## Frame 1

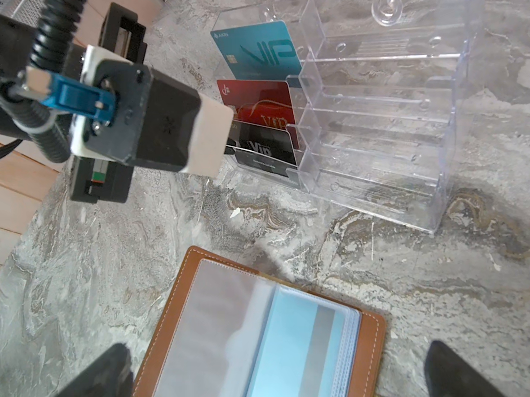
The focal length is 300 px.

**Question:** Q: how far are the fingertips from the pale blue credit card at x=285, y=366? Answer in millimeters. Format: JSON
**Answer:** {"estimate_mm": 124}

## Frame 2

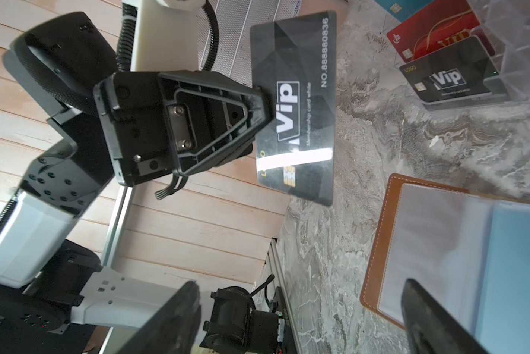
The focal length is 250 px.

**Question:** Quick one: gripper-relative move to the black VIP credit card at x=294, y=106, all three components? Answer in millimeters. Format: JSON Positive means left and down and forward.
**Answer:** {"left_mm": 1, "down_mm": -50, "forward_mm": 61}

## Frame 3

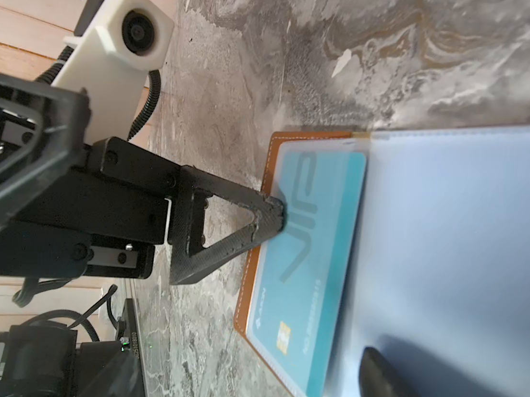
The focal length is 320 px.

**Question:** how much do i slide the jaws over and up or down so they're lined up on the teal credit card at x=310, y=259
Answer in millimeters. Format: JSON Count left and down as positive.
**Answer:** {"left_mm": -27, "down_mm": -4}

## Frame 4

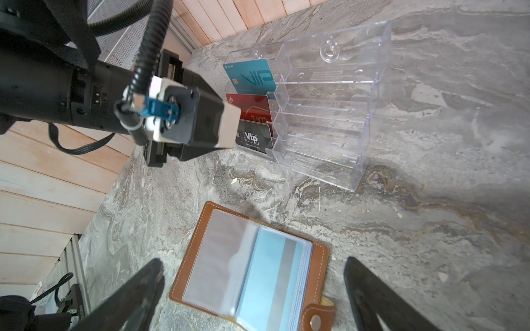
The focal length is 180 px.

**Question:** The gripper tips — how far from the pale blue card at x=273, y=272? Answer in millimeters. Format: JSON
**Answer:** {"estimate_mm": 121}

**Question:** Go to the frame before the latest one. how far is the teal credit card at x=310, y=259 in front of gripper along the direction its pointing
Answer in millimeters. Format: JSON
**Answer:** {"estimate_mm": 40}

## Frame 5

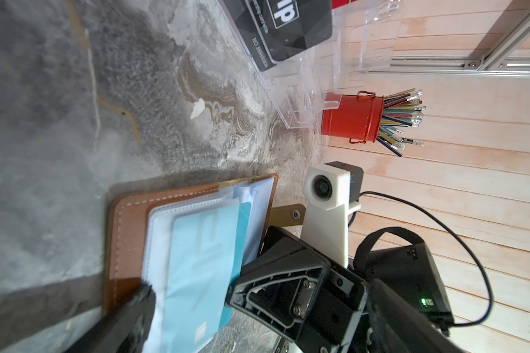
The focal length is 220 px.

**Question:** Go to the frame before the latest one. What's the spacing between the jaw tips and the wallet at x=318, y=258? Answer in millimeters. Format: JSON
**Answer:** {"estimate_mm": 118}

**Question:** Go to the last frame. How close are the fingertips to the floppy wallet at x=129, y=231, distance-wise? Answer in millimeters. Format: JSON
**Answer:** {"estimate_mm": 57}

